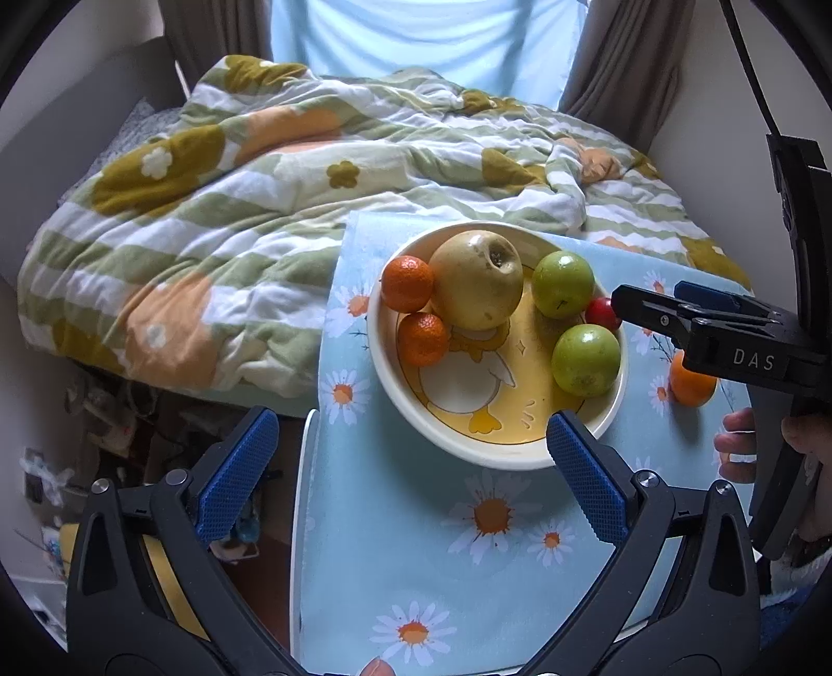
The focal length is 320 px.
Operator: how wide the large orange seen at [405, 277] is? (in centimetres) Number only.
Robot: 3.3
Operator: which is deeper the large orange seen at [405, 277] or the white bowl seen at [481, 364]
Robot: white bowl
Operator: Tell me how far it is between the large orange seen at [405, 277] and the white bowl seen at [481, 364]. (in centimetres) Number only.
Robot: 8.5
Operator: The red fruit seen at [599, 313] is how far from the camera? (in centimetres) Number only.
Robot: 21.5
